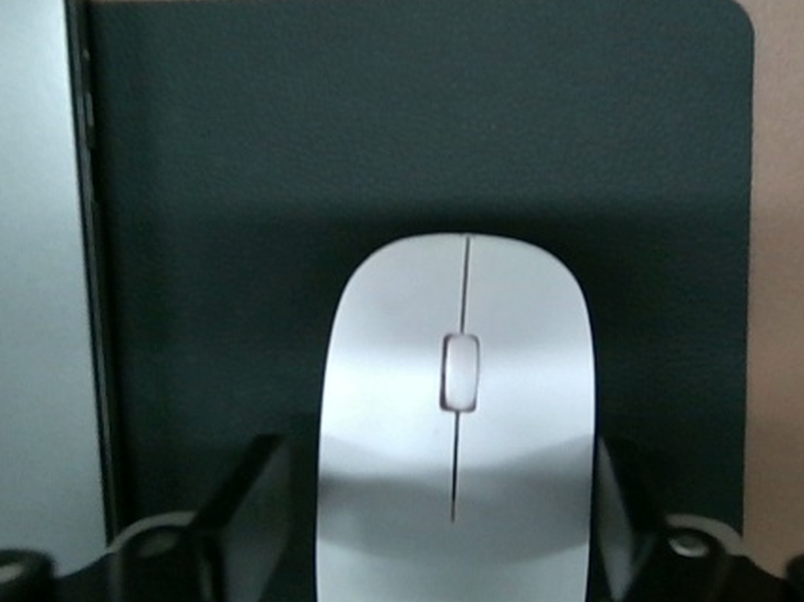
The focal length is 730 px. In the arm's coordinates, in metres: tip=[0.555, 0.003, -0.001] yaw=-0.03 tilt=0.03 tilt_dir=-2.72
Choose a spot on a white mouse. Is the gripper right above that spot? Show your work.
White mouse: at (455, 450)
Where the gripper would land: (443, 469)
Error right in the image ≈ 0.005 m
Error up in the image ≈ 0.013 m
Image right, in the arm's axes = (cos(yaw), sin(yaw)) = (cos(-0.03), sin(-0.03)) = (1.000, -0.030)
Image up, in the arm's axes = (-sin(yaw), cos(yaw)) = (0.030, 1.000)
Move = error right · image right + error up · image up = 0.005 · (1.000, -0.030) + 0.013 · (0.030, 1.000) = (0.005, 0.013) m
New position = tip + move = (0.555, 0.003) + (0.005, 0.013) = (0.560, 0.016) m
Distance to move = √(0.005² + 0.013²) = 0.014 m
Lined up (within 0.02 m)? 0.014 < 0.02, so yes
